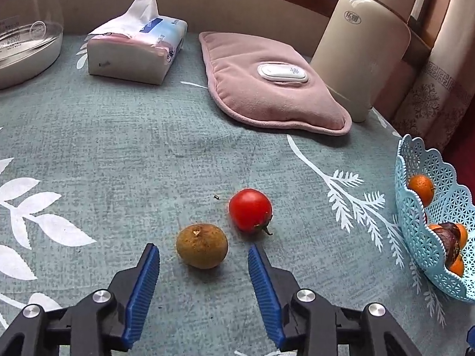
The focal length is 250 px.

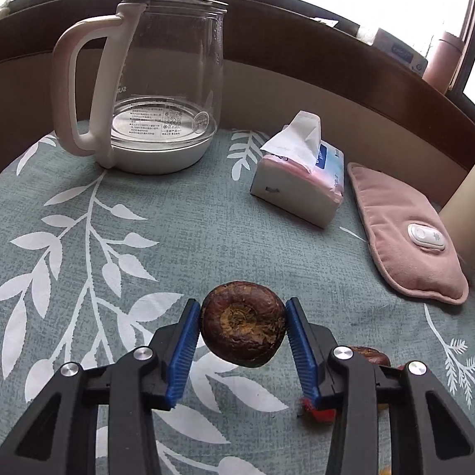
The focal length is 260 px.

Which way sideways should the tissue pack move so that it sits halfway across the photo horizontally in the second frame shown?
Left.
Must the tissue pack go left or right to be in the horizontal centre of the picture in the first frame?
Right.
